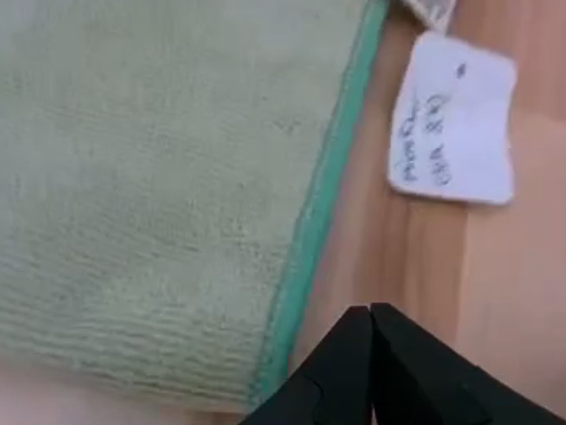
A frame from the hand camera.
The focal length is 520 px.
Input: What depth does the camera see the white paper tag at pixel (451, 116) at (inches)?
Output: 5.9 in.
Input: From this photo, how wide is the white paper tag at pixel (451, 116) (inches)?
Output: 1.3 in.
